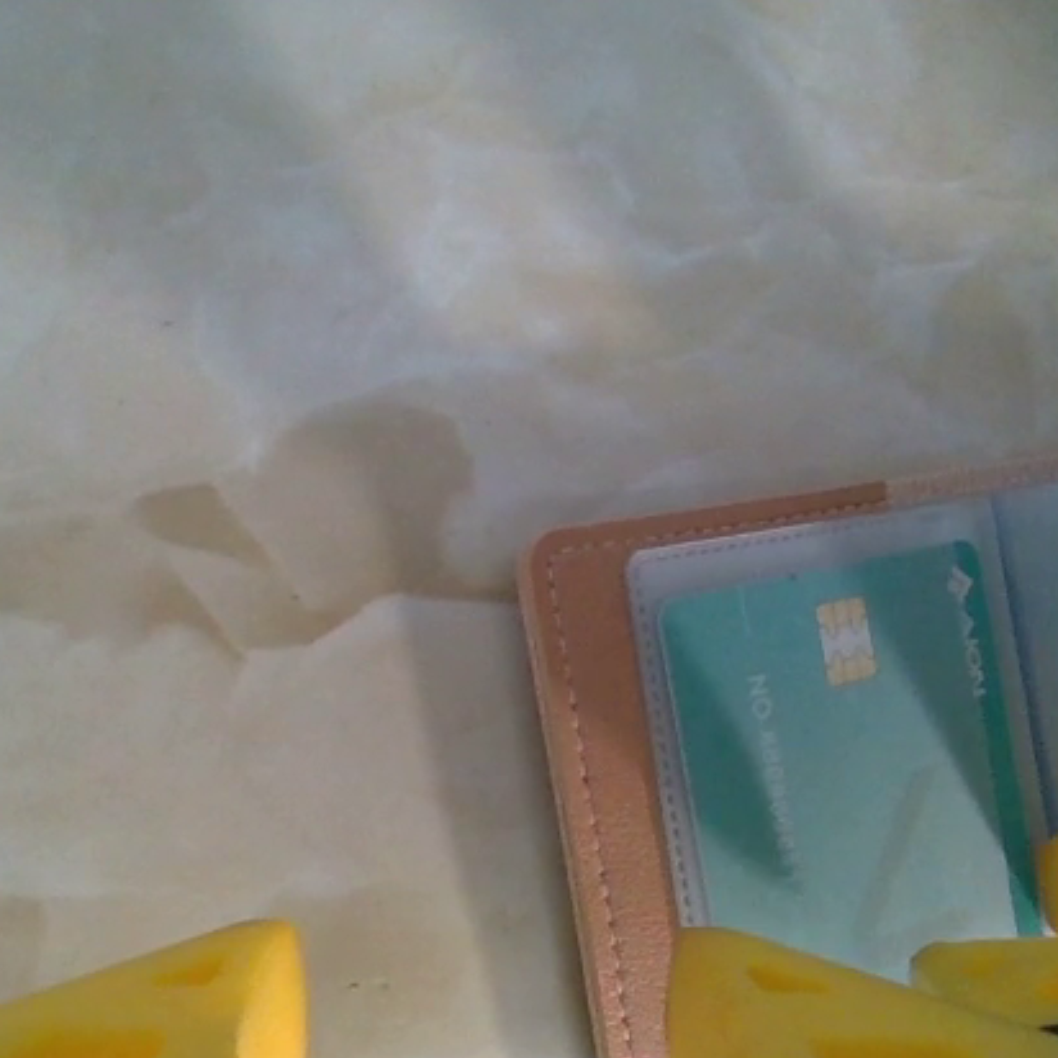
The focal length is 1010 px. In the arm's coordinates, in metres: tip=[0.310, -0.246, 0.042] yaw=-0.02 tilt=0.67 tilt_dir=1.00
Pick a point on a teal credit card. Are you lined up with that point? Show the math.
Teal credit card: pixel (851, 779)
Spot straight below the gripper: (397, 918)
Offset right in the image ≈ 0.059 m
Offset up in the image ≈ 0.015 m
Image right, in the arm's axes = (cos(yaw), sin(yaw)) = (cos(-0.02), sin(-0.02)) = (1.000, -0.020)
Image up, in the arm's axes = (-sin(yaw), cos(yaw)) = (0.020, 1.000)
Move = offset right × image right + offset up × image up = 0.059 × (1.000, -0.020) + 0.015 × (0.020, 1.000) = (0.059, 0.014) m
Goal = tip + move = (0.310, -0.246) + (0.059, 0.014) = (0.369, -0.232) m
Length of the move = √(0.059² + 0.014²) = 0.061 m
Lined up (within 0.02 m)? 0.061 ≥ 0.02, so no
